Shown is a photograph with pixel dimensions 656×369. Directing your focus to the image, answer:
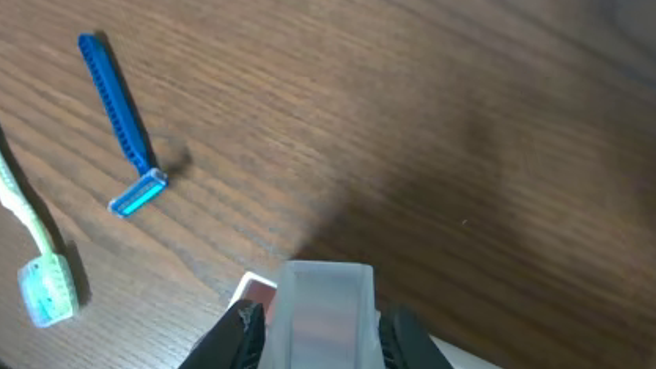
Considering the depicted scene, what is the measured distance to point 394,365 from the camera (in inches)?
3.28

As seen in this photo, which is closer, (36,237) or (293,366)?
(293,366)

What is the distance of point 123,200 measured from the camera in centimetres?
28.6

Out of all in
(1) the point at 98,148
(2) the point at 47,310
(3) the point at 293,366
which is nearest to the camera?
(3) the point at 293,366

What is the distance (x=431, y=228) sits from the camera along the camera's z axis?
0.28 meters

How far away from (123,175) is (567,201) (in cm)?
25.0

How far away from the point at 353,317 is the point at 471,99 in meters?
0.23

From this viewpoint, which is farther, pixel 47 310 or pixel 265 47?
pixel 265 47

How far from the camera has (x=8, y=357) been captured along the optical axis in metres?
0.29

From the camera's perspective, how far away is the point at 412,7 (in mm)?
299

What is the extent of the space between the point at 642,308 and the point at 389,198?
0.14 meters

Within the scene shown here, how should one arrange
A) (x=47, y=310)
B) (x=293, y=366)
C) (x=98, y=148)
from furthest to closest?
1. (x=98, y=148)
2. (x=47, y=310)
3. (x=293, y=366)

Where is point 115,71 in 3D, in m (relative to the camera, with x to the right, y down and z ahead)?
(-0.131, -0.070, 0.307)

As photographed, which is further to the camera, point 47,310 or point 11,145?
point 11,145

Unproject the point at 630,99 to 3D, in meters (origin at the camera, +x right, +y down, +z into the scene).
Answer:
(0.167, -0.047, 0.283)

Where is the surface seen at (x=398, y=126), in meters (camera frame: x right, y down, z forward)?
(0.040, -0.033, 0.290)

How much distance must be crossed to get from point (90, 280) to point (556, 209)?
0.857 ft

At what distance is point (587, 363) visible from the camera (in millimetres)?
266

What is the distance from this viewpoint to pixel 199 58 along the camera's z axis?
30.5cm

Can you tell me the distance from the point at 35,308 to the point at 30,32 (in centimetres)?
17.4

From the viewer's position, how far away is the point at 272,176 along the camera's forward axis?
291 mm

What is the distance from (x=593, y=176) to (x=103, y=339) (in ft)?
0.93

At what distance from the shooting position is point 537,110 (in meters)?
0.29
